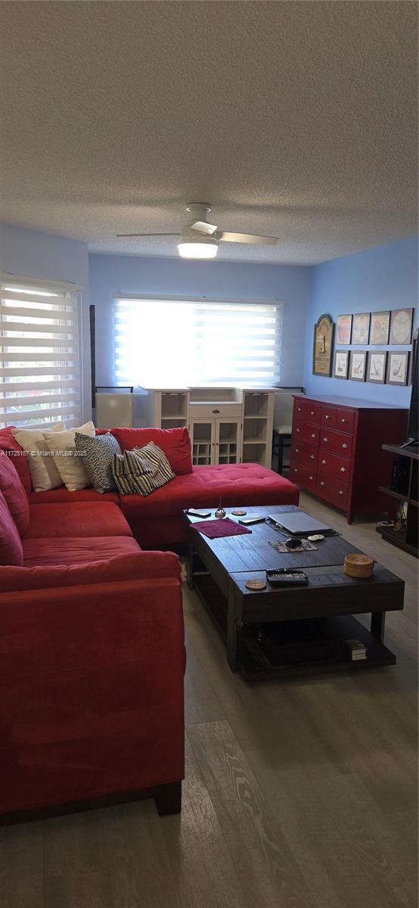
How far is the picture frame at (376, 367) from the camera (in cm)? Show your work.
Edge pixels: (377, 351), (375, 383)
Physical size parallel to the image plane ~ 29.2 cm
Size in pixels = sqrt((377 - 375)**2 + (383 - 351)**2) = 32 px
Focal length ~ 590 px
Depth = focal length * physical size / size in pixels = 590 * 29.2 / 32 = 538.4 cm
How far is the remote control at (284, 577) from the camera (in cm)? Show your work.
Edge pixels: (266, 579), (307, 576)
Physical size parallel to the image plane ~ 18.0 cm
Size in pixels = sqrt((307 - 266)**2 + (579 - 576)**2) = 41 px
Depth = focal length * physical size / size in pixels = 590 * 18.0 / 41 = 259.0 cm
